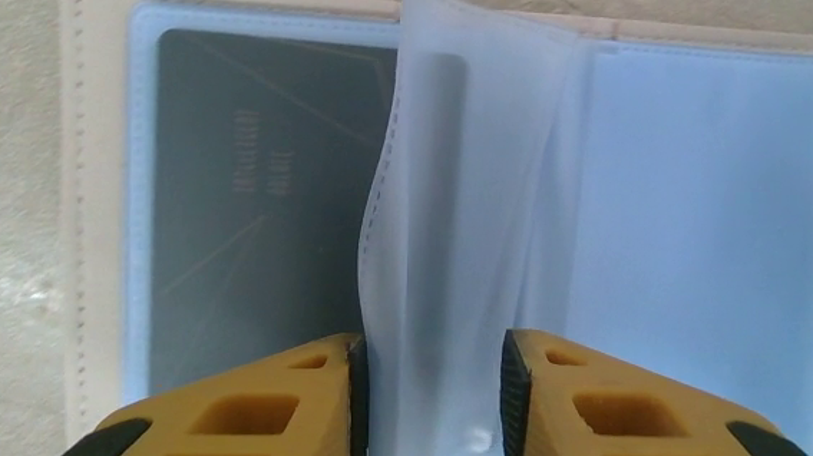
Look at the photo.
the card holder seen at column 696, row 245 sideways correction: 0.06 metres right.
the dark credit card seen at column 253, row 230 relative offset (hand frame): 0.04 metres left, 0.01 metres up, 0.02 metres forward.
the card holder seen at column 696, row 245 depth value: 0.12 metres.
